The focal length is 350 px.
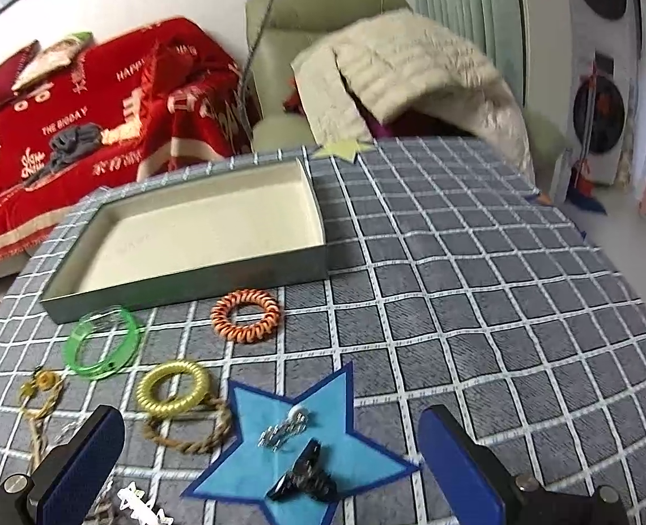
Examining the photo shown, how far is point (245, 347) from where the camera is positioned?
25.0 cm

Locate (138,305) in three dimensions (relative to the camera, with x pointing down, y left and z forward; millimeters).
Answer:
(37, 169, 288)

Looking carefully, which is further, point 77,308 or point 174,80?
point 174,80

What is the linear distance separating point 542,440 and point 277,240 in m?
0.297

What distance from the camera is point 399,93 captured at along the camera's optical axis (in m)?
0.663

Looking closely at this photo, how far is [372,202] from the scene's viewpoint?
1.328 feet

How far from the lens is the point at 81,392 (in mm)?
219

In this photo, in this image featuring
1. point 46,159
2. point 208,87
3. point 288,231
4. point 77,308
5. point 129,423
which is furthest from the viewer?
point 46,159

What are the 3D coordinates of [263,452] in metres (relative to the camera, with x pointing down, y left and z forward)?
(0.113, 0.033, 0.184)

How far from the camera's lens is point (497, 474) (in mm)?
65

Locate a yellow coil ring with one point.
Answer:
[174,386]

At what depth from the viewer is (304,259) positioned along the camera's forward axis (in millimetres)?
287

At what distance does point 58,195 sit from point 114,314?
113.6 cm

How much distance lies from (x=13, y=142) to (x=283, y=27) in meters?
1.587

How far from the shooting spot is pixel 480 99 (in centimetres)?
75.4

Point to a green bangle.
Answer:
(102, 341)

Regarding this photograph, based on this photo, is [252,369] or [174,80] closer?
[252,369]

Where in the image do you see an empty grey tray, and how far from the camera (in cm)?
(188,285), 28.3 cm

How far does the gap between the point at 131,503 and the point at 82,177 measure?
1.254 m

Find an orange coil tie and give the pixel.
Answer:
[246, 314]

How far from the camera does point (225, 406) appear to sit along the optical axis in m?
0.205
